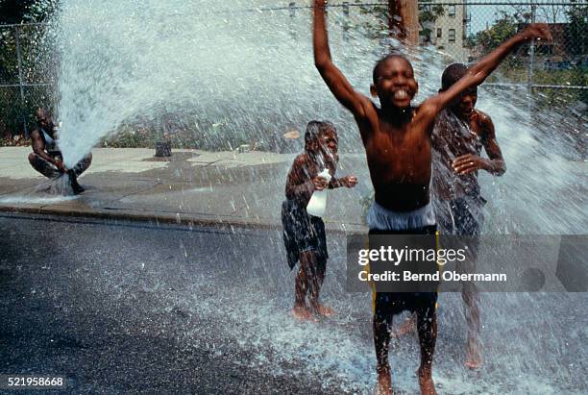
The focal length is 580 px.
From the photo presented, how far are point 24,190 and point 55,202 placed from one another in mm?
1097

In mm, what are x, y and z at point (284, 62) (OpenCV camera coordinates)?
(-161, -2371, 10242)

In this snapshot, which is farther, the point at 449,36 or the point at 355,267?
the point at 449,36

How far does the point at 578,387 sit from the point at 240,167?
291 inches

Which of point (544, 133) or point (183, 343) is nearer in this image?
point (183, 343)

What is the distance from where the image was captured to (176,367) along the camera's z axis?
3363mm

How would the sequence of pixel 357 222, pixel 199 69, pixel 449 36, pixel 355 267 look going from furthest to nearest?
pixel 199 69
pixel 449 36
pixel 357 222
pixel 355 267

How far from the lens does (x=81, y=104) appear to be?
9.67 m

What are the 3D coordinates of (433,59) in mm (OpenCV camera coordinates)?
(2344, -2319, 9742)

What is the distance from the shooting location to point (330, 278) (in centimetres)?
482

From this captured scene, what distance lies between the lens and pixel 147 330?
3898 millimetres

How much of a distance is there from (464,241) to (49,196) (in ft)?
20.8

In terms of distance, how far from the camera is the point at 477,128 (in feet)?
11.1

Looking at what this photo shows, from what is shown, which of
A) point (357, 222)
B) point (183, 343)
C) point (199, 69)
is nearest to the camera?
point (183, 343)

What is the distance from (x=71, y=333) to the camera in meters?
3.87

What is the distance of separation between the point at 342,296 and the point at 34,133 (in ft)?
19.2

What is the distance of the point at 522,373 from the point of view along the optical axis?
3.19 metres

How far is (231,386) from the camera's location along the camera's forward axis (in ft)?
10.3

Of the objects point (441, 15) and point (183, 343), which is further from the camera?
point (441, 15)

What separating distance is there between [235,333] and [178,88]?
848 centimetres

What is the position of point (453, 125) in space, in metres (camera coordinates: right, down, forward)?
(0.92, -0.42, 3.37)

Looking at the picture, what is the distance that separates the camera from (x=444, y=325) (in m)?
3.90

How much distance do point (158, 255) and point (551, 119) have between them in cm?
714
